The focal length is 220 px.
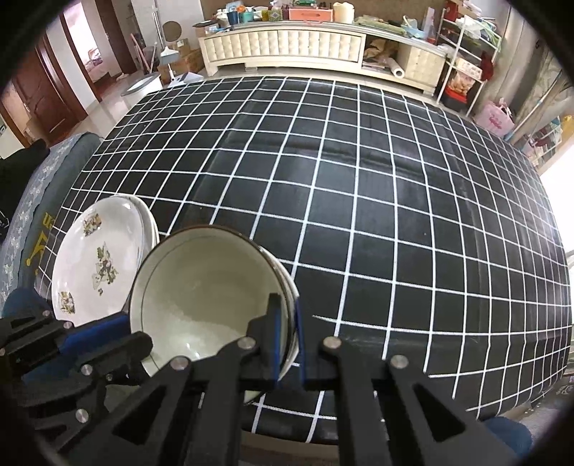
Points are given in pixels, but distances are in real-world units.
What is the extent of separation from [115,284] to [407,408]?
265 mm

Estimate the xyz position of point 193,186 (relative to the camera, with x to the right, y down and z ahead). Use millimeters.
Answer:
(-123, -74, 259)

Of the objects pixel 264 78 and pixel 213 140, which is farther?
pixel 264 78

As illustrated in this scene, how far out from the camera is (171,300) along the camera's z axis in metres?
0.14

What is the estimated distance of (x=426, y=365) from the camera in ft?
0.54

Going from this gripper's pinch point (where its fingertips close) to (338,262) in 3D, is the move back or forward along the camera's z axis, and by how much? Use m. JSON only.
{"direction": "forward", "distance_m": 0.083}

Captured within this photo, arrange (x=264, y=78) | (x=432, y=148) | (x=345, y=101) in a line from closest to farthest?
(x=432, y=148) < (x=345, y=101) < (x=264, y=78)

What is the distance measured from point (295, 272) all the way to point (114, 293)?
20.0 centimetres

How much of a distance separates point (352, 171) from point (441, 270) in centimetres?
16.2

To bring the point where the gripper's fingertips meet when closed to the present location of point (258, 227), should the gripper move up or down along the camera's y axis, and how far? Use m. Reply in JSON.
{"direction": "up", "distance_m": 0.053}

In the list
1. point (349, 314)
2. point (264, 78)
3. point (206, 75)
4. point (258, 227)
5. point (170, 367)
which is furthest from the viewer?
point (206, 75)

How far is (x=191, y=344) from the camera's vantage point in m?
0.13

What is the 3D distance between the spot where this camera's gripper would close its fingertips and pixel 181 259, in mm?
77

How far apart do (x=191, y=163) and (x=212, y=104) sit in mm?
170

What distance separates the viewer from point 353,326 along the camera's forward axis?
187 millimetres

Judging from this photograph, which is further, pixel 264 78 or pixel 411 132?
pixel 264 78

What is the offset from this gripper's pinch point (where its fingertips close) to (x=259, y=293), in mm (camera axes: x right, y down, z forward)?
(-19, -5, 6)

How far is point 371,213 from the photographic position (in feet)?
0.76

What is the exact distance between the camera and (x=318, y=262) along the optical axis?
0.699ft

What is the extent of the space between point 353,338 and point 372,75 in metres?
1.67

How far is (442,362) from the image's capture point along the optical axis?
161 mm

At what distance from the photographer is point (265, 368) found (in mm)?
68

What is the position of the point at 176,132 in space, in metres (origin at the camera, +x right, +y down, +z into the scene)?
(-0.197, -0.195, 0.314)

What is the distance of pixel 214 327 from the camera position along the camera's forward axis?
0.14m

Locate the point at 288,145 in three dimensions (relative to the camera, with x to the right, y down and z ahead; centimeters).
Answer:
(0.0, -13.4, 28.0)

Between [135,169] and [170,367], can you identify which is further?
[135,169]

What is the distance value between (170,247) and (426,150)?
365 mm
